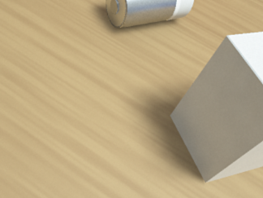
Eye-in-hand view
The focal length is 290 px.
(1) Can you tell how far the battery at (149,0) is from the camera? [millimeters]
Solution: 179 millimeters
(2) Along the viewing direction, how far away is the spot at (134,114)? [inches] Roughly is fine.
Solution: 6 inches
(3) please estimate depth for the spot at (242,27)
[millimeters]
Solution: 229 millimeters
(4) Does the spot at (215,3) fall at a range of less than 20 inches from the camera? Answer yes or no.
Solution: yes
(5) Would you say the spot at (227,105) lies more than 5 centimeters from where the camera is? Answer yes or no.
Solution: yes
